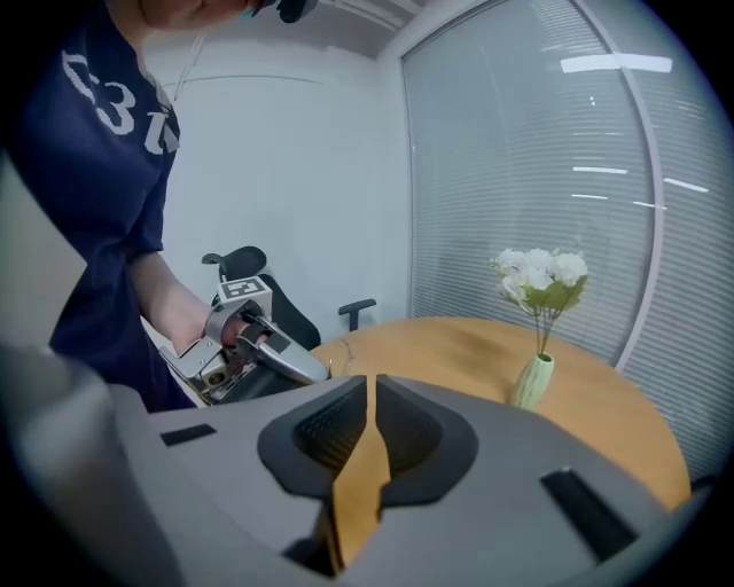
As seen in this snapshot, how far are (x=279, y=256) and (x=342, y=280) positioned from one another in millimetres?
415

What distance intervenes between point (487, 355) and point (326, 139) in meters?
1.29

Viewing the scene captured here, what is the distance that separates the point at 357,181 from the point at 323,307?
83.7 cm

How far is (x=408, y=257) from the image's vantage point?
1.04 metres

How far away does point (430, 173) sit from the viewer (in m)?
0.79

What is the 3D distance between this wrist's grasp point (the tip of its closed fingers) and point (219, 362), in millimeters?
136

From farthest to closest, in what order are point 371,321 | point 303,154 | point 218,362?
point 371,321, point 303,154, point 218,362

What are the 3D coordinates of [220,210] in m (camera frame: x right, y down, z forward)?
(-0.750, -0.407, 0.671)

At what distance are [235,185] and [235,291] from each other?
0.89 meters

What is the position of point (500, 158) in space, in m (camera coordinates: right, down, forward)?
(0.520, -0.523, 0.487)

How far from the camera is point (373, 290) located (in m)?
1.26

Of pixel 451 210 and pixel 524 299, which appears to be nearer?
pixel 524 299

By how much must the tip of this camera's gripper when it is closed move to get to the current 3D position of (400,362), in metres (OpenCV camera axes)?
(0.085, 0.125, 0.300)

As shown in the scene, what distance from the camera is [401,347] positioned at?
0.47 meters

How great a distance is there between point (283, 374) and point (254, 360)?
3.6 centimetres

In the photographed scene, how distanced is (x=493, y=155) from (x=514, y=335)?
2.296ft

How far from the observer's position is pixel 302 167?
0.81 metres

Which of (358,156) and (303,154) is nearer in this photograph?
(303,154)

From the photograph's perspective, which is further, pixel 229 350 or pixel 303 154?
pixel 303 154

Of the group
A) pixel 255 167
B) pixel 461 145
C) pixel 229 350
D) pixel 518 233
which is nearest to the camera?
pixel 229 350

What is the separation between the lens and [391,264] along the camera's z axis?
46.14 inches

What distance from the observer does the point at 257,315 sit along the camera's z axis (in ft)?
0.58

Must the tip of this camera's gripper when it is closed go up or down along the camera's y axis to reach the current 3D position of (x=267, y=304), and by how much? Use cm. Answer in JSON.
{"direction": "up", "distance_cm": 3.5}

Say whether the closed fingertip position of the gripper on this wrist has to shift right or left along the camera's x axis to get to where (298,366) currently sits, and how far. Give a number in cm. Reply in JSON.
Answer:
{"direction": "left", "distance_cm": 6.0}

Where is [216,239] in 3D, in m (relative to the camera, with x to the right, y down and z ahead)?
(-0.779, -0.264, 0.695)

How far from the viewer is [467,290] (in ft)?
2.53

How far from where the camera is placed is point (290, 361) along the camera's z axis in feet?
0.49
